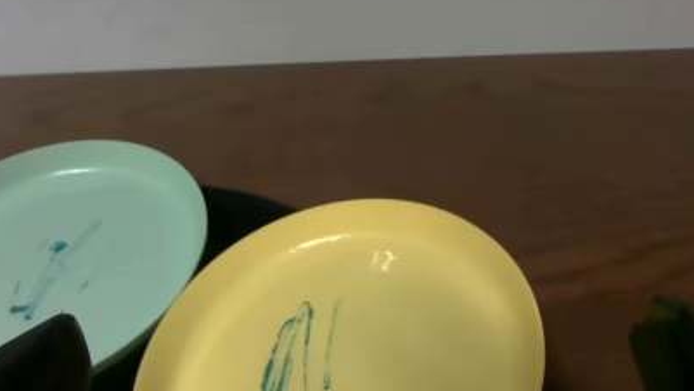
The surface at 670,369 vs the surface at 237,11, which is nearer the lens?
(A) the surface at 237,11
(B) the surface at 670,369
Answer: (B)
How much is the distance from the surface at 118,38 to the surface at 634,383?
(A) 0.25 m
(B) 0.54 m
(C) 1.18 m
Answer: (B)
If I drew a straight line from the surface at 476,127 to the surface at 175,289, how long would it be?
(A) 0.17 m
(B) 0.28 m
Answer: (B)
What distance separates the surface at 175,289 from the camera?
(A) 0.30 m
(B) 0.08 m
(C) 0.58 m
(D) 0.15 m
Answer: (A)
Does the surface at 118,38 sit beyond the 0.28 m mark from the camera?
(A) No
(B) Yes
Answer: (B)
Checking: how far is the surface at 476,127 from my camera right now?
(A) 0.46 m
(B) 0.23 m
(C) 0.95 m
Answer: (A)
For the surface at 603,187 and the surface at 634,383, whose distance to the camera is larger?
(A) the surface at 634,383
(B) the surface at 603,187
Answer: (B)
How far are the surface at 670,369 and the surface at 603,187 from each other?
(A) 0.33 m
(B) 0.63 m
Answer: (A)
